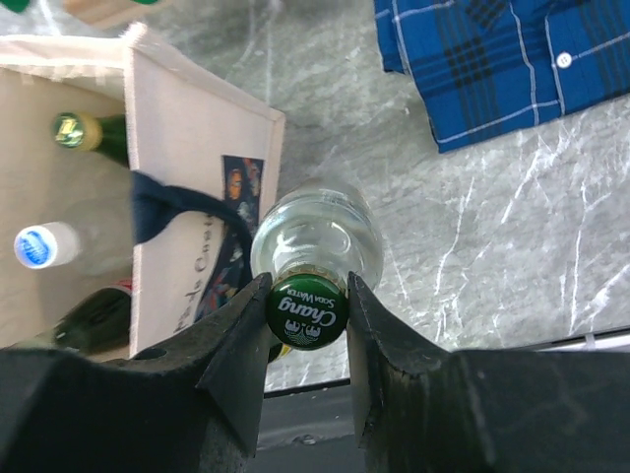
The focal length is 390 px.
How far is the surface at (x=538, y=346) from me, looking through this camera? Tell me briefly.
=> Its depth is about 16.7 inches.
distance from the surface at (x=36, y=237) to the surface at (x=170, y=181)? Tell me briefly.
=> Close to 4.9 inches.
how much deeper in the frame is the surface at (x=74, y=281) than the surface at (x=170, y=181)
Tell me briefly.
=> by 5.4 inches
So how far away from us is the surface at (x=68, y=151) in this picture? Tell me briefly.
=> Around 12.3 inches.
